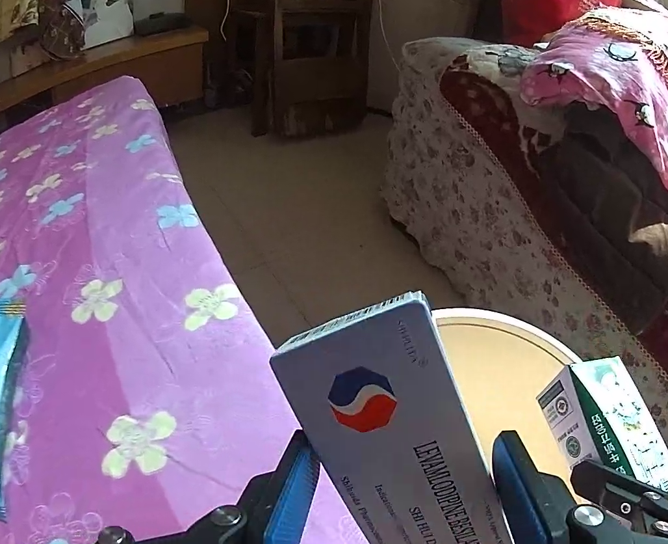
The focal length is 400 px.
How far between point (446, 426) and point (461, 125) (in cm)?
68.6

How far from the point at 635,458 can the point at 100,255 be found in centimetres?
35.5

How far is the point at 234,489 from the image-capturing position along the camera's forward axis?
0.509 feet

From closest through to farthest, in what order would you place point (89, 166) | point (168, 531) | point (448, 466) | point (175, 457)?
point (448, 466) < point (168, 531) < point (175, 457) < point (89, 166)

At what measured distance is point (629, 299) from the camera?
42.2 centimetres

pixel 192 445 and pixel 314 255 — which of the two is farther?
pixel 314 255

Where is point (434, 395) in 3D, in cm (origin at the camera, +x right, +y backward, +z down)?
(2.4, -9.2, 3.0)

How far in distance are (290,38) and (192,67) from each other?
353 millimetres

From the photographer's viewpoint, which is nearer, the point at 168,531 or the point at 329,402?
the point at 329,402

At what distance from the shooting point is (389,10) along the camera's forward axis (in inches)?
50.40

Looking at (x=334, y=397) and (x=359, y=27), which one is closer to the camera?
(x=334, y=397)

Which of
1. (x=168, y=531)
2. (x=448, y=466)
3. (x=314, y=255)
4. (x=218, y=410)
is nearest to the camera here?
(x=448, y=466)

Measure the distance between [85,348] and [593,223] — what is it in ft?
1.828

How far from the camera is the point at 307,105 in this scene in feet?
4.296

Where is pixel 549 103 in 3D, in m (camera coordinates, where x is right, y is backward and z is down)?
(0.291, -0.476, -0.254)

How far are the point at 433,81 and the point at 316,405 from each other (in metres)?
0.740

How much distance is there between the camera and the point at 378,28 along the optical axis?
1.320 m

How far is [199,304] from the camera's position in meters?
0.232

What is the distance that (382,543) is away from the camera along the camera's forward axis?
0.337ft

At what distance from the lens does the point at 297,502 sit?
0.089 m

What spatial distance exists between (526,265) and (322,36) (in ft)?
3.976

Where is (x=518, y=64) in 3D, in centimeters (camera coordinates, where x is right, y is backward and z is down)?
(29.1, -56.7, -37.2)

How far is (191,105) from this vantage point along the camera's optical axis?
4.999 feet
